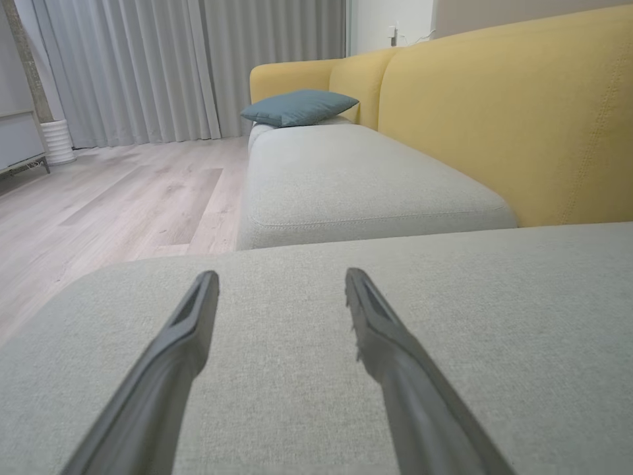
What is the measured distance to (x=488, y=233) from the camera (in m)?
0.478

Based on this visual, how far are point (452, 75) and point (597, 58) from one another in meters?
0.444

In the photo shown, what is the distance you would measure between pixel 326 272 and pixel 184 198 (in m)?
1.582

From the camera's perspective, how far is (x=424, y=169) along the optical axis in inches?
31.98

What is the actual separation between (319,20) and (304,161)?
305.8cm

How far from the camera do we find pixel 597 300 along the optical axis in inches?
12.40

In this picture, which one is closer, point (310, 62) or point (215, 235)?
point (215, 235)

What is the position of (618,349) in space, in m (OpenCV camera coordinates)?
(0.234, 0.087, 0.262)

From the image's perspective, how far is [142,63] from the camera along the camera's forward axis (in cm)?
312.2

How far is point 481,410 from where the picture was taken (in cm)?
21.8

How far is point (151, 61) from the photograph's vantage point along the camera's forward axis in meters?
3.123

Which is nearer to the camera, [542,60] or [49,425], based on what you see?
[49,425]

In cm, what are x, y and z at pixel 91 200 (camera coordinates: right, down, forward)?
(-132.7, -22.0, 176.3)

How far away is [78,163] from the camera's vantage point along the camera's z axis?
2.694m

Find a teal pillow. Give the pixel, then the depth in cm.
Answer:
(298, 107), 162.8 cm

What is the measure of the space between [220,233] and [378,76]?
3.395ft

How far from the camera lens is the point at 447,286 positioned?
0.341 m

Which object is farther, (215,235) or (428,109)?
(215,235)
